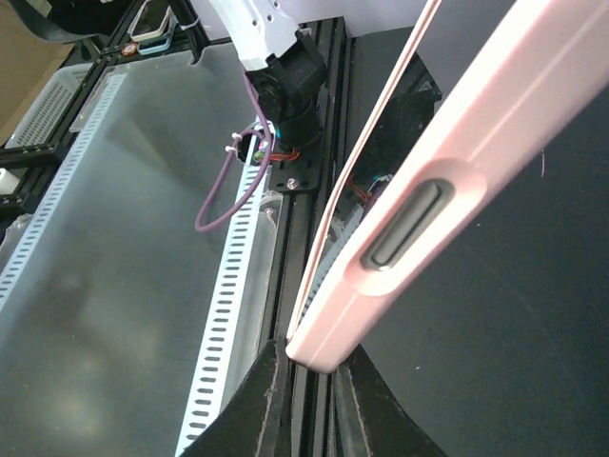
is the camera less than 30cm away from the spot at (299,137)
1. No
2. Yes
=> 1.
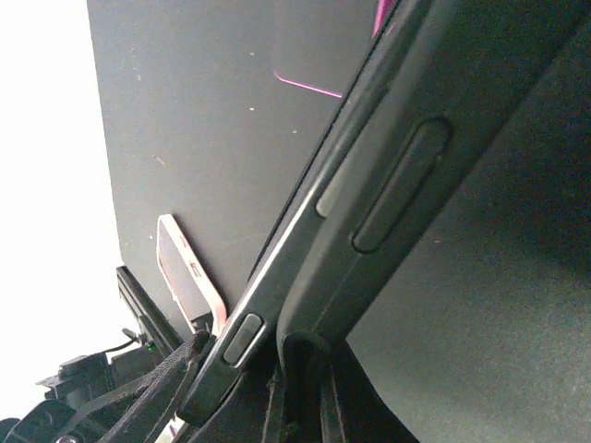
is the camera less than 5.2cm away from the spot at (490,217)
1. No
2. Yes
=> 1.
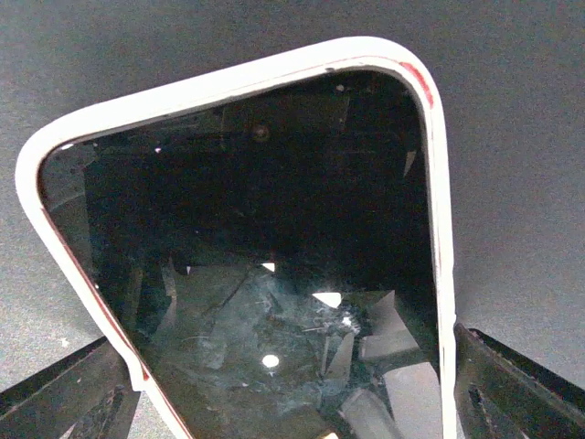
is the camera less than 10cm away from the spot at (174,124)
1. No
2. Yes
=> 2.
